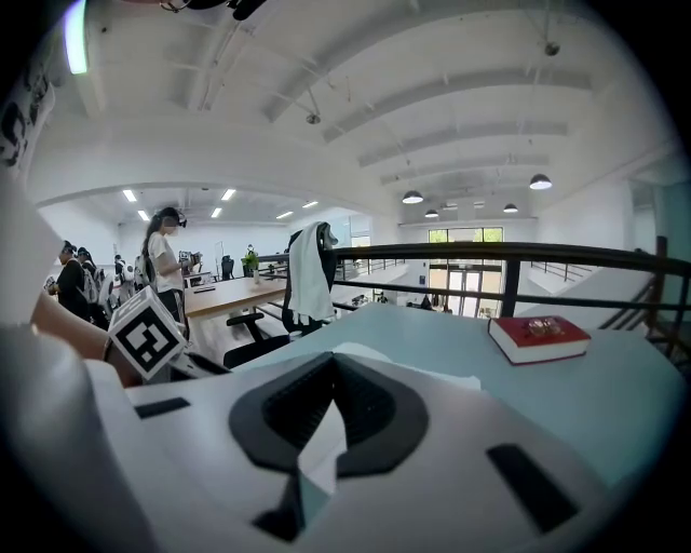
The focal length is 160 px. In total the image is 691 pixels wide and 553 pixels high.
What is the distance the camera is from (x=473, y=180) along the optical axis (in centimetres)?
401.3

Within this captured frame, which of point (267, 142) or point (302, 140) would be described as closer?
point (267, 142)

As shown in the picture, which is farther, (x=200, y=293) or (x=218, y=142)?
(x=218, y=142)

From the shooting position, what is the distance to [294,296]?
0.868m

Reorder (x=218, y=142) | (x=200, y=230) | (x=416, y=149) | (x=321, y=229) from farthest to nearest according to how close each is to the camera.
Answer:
(x=200, y=230)
(x=416, y=149)
(x=218, y=142)
(x=321, y=229)

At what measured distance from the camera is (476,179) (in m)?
3.928

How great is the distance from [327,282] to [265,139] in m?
3.276

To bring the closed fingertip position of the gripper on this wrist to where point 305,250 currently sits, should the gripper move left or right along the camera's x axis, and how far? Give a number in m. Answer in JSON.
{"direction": "left", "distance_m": 0.172}

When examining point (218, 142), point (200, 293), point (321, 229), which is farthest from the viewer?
point (218, 142)

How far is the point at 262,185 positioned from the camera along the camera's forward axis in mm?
2435

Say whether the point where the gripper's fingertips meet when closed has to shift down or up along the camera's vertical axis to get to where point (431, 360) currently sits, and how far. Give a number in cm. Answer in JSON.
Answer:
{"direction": "down", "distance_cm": 14.6}

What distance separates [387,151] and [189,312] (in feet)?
16.619

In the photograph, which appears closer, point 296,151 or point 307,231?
point 307,231

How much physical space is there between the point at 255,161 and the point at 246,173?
0.302 metres

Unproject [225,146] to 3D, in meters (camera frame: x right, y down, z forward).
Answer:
(-1.830, -2.046, 1.870)

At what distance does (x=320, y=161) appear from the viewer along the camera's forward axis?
3.333m

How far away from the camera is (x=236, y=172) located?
208.9cm

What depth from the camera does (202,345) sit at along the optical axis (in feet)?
2.531

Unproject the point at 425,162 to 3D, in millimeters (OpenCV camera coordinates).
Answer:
(2513, -3280, 3900)

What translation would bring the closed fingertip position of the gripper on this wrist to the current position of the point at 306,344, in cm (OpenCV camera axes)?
(-9.2, 14.9, 34.3)

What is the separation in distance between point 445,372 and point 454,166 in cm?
574.0

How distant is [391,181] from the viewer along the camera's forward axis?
4902 mm

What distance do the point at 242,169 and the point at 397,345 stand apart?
3.107m

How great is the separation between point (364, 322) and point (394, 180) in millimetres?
5652

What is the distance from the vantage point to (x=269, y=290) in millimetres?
1165

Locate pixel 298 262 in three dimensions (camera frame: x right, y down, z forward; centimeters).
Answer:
(-21.9, -6.1, 84.6)

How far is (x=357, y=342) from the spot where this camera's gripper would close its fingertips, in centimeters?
36.3
